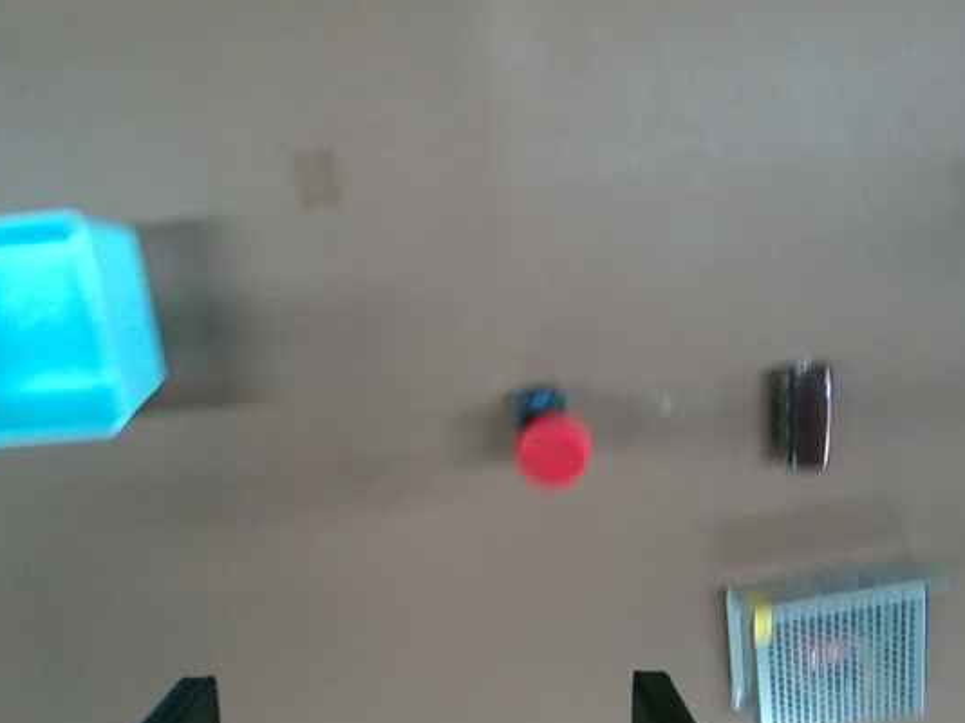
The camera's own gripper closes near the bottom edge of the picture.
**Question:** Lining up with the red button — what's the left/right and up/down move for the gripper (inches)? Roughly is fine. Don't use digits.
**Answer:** two inches right and one inch up

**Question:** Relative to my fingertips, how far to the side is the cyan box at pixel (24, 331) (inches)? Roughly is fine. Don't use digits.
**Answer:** ten inches left

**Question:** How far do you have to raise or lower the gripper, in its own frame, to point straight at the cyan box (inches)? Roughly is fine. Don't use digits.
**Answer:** four inches up

